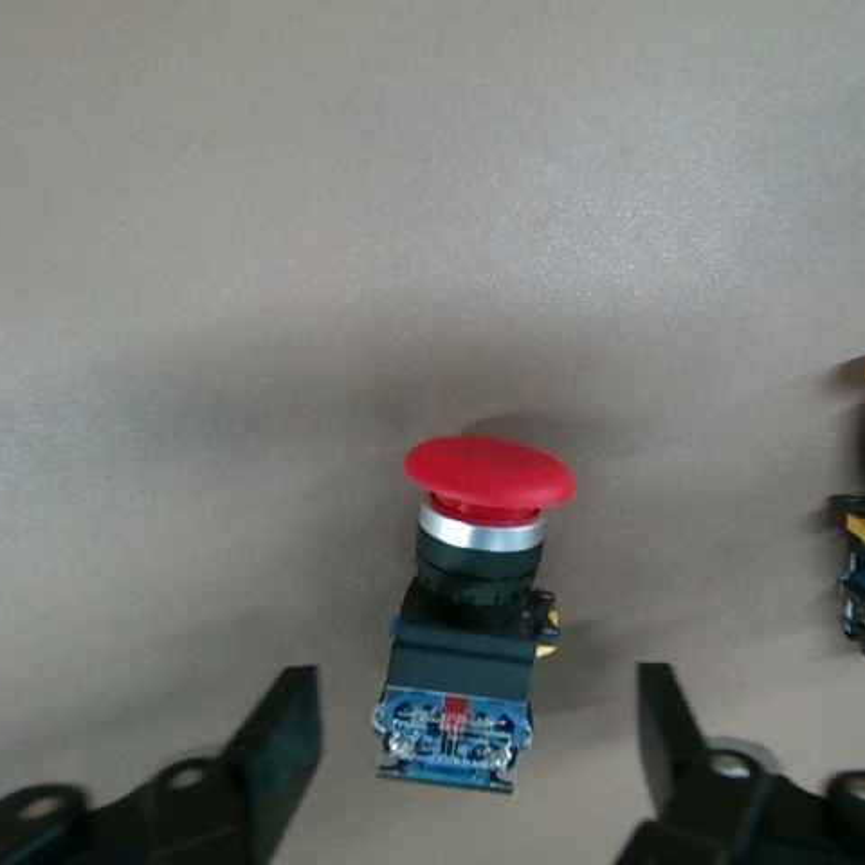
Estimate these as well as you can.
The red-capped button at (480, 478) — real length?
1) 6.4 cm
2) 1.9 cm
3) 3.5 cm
3
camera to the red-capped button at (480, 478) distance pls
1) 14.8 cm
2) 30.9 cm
1
